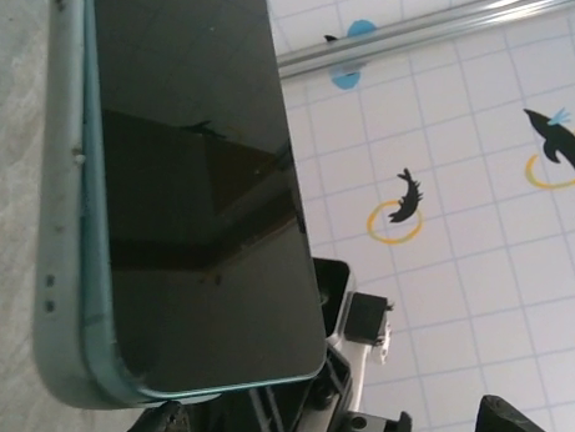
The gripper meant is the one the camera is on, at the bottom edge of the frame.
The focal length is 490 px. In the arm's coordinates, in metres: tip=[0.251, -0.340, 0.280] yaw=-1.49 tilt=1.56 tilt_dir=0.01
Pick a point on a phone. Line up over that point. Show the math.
Phone: at (178, 290)
Where the gripper would land: (332, 424)
Gap right in the picture ≈ -0.027 m
Gap up in the picture ≈ 0.017 m
Picture right, in the arm's axes = (cos(yaw), sin(yaw)) = (cos(-1.49), sin(-1.49)) = (0.081, -0.997)
Picture up, in the arm's axes = (-sin(yaw), cos(yaw)) = (0.997, 0.081)
Move = gap right × picture right + gap up × picture up = -0.027 × (0.081, -0.997) + 0.017 × (0.997, 0.081) = (0.015, 0.028) m
Goal = tip + move = (0.251, -0.340) + (0.015, 0.028) = (0.266, -0.312) m
Distance to move = √(0.015² + 0.028²) = 0.032 m
Lined up already (within 0.02 m)? 0.032 ≥ 0.02, so no
